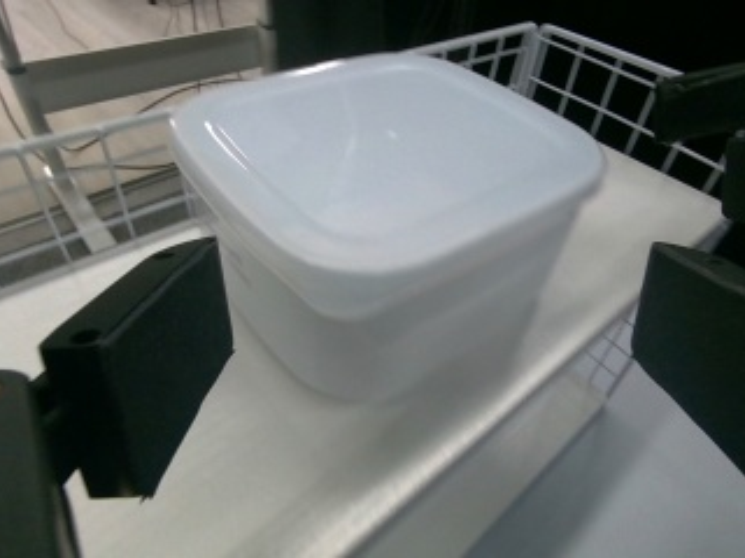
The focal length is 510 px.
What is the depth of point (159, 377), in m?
0.08
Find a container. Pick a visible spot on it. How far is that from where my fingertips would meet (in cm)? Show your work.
Where the fingertips would meet: at (443, 288), depth: about 11.2 cm
Container: at (392, 182), depth: about 15.3 cm
Forward = object depth - fingertip depth = 15.3 - 11.2 = 4.1 cm
Right of the fingertips: about -1.2 cm
Down from the fingertips: about -3.1 cm
Total distance = sqrt(forward^2 + right^2 + down^2) = sqrt(4.1^2 + (-1.2)^2 + (-3.1)^2) = 5.3 cm
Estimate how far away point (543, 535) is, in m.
0.34
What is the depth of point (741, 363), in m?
0.08
